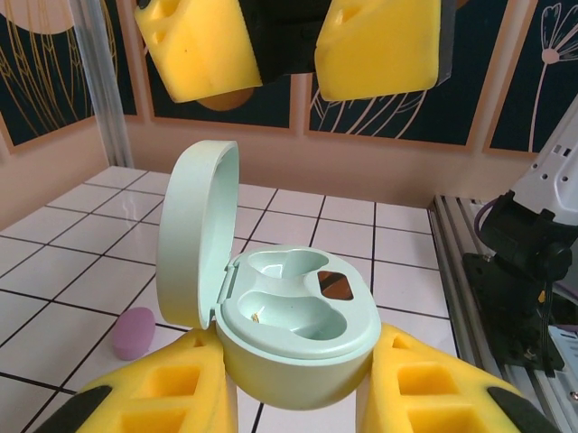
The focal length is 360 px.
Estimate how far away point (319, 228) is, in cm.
62.1
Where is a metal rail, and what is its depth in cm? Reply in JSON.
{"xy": [449, 262], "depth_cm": 55.1}
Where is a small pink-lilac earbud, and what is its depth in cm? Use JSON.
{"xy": [134, 332], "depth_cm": 38.8}
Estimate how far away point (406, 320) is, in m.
0.45
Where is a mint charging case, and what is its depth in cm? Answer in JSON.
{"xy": [298, 316], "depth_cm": 8.8}
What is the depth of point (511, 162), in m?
0.68
